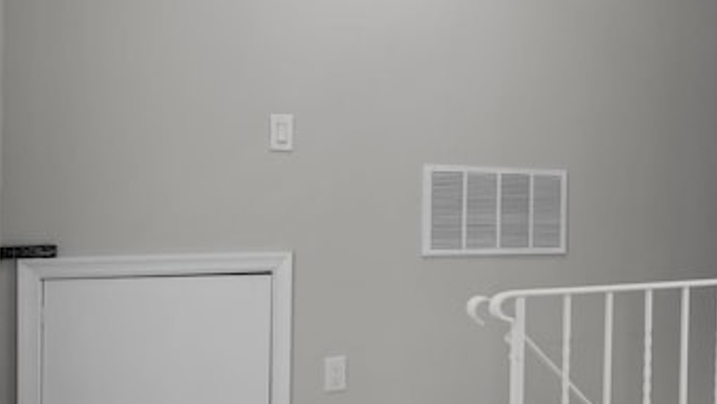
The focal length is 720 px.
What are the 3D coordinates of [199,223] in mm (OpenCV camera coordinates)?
(-509, 68, 2438)

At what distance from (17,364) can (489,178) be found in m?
1.71

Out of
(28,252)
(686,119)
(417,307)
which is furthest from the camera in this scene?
(686,119)

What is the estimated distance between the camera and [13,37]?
7.46ft

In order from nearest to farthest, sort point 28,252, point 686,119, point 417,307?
1. point 28,252
2. point 417,307
3. point 686,119

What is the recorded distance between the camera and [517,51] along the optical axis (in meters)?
2.88

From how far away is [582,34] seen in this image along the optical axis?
300cm

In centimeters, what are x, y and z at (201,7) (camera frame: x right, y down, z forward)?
(-51, -64, 244)

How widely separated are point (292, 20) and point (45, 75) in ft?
2.59

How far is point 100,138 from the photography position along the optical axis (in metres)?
2.35

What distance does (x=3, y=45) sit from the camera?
88.8 inches

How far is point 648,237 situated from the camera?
312 cm

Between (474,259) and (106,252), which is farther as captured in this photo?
(474,259)

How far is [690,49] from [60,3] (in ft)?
8.64

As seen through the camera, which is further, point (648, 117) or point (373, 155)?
point (648, 117)

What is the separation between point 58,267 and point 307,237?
2.52ft

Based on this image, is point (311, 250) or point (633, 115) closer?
point (311, 250)

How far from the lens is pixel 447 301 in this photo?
275 centimetres

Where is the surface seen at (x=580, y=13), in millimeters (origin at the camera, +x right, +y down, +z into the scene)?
(964, -817, 2994)

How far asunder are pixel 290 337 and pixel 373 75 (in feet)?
3.22

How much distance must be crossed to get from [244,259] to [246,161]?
0.33 metres

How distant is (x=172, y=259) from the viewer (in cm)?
240

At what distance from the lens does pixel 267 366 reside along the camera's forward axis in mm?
2489
